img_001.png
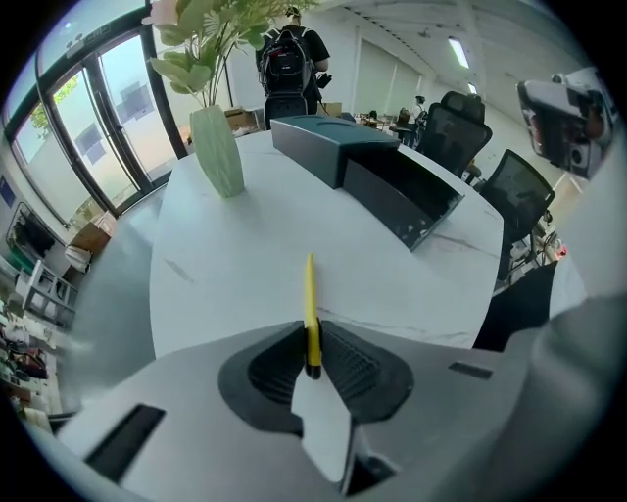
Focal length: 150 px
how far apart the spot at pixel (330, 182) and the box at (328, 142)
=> That's roughly 5.9 cm.
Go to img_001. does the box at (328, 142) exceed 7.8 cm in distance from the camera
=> yes
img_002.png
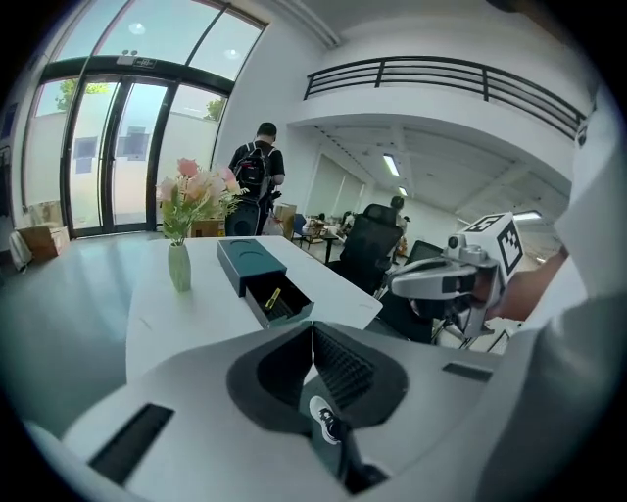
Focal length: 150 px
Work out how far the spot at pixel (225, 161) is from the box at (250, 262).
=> I'd say 259.8 cm.
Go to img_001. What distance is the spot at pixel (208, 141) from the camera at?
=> 13.0 cm.
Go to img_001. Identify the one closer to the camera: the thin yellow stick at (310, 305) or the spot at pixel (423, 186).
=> The thin yellow stick at (310, 305) is nearer.
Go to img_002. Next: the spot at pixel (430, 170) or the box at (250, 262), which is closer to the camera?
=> Pretty sure it's the box at (250, 262).
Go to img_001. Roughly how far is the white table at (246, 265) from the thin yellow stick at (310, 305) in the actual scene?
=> 7.4 cm
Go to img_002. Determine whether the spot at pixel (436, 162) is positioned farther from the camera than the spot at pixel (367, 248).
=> yes
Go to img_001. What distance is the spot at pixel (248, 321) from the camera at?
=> Looks like 11.1 cm.
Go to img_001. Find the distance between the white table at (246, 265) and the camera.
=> The camera is 14.0 cm from the white table at (246, 265).
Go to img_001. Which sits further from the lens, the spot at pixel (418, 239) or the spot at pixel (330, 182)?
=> It would be the spot at pixel (330, 182).
